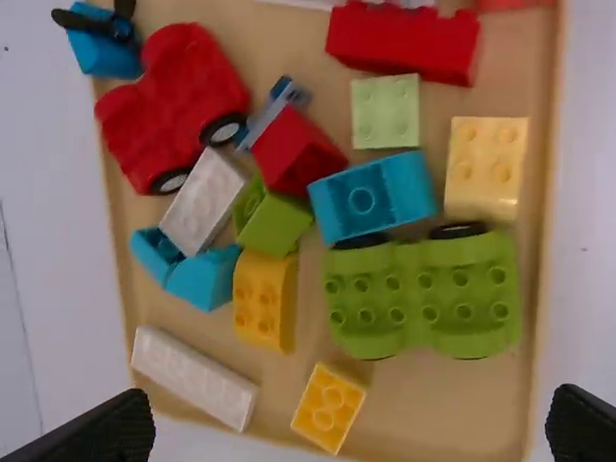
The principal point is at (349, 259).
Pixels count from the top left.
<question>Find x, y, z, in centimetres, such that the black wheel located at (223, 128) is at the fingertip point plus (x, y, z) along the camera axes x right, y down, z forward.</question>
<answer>(-7.0, -10.7, 13.3)</answer>
